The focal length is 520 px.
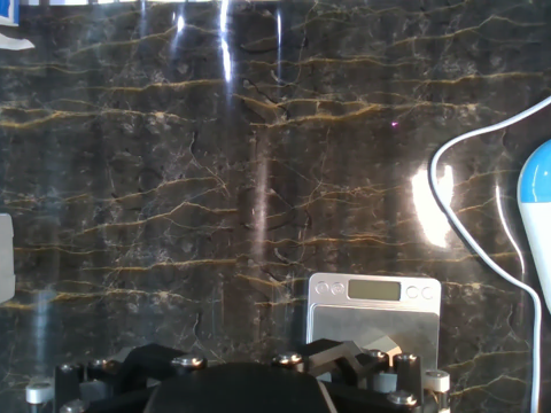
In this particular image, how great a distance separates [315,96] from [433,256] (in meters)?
0.162

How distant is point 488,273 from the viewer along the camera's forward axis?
434mm

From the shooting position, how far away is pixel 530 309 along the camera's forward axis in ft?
1.428

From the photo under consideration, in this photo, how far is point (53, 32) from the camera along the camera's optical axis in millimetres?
410

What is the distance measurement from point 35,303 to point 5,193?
0.301 ft

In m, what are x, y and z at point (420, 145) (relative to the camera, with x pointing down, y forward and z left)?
(-0.050, 0.430, -0.118)

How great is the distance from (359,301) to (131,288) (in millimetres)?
183

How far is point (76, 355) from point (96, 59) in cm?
23.9

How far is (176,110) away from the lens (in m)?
0.415

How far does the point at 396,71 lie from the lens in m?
0.428

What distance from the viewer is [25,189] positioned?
0.409 m

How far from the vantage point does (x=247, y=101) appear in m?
0.419

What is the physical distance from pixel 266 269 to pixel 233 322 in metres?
0.051

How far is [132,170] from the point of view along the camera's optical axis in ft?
1.357

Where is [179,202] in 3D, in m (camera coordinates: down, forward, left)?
(-0.003, 0.416, 0.078)

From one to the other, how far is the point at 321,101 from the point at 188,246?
0.524ft

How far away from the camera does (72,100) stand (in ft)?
1.347

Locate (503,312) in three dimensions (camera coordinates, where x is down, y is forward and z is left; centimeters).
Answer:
(8.6, 43.5, -18.5)
